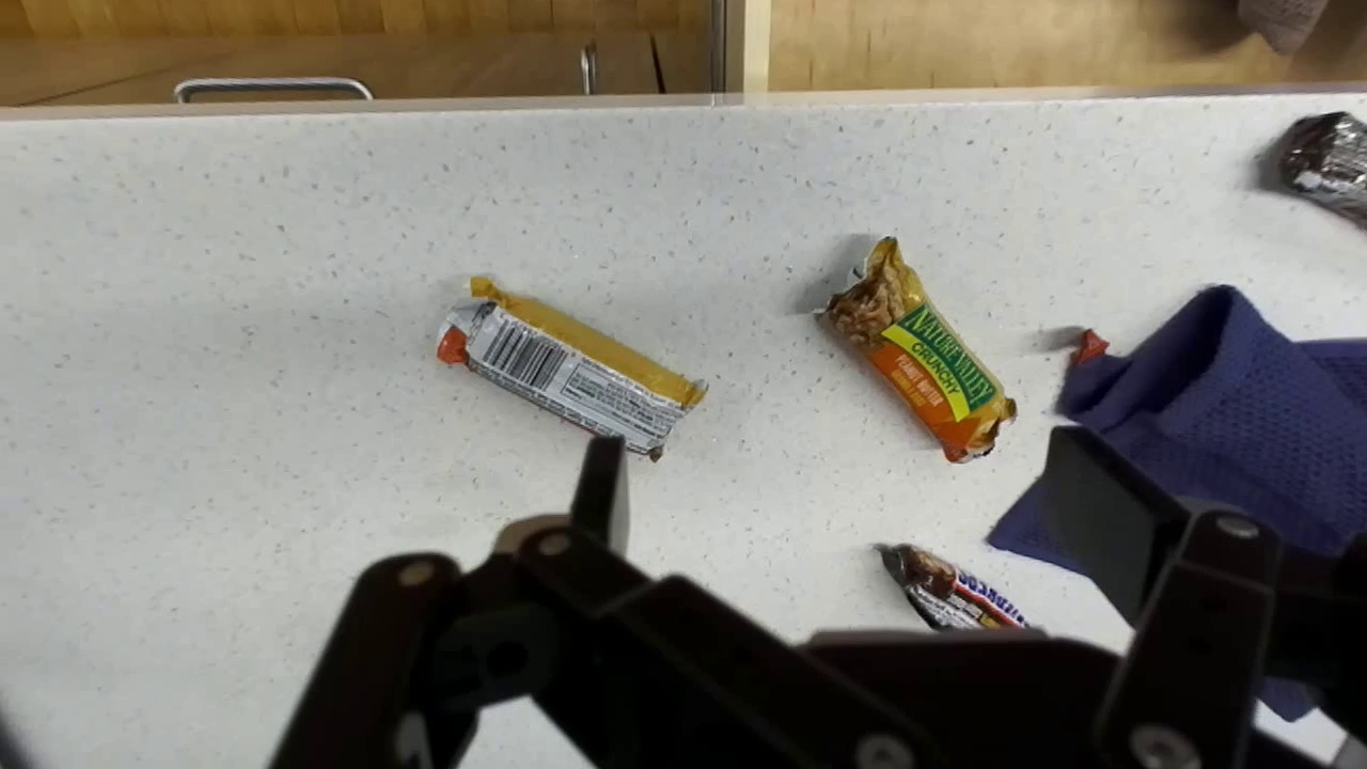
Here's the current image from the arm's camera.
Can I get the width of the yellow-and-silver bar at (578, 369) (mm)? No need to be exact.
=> 43 mm.
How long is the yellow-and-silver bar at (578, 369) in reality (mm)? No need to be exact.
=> 117 mm.
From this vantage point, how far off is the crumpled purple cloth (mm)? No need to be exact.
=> 370 mm.
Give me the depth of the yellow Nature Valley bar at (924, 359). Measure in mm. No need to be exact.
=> 361 mm.
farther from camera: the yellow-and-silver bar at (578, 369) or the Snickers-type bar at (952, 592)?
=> The Snickers-type bar.
